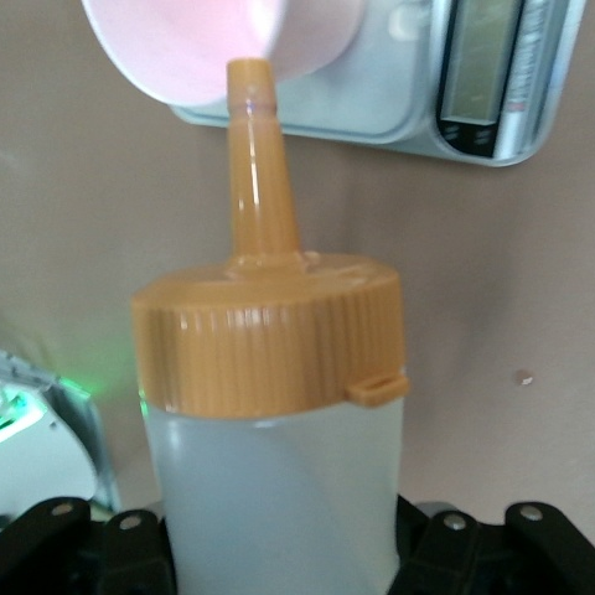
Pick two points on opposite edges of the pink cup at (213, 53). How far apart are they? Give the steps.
Physical size ≈ 9.2 cm
Edges: (107, 53), (341, 53)
Size in the image = 341 − 107 = 234 px
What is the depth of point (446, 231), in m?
0.264
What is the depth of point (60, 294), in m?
0.449
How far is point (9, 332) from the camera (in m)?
0.520
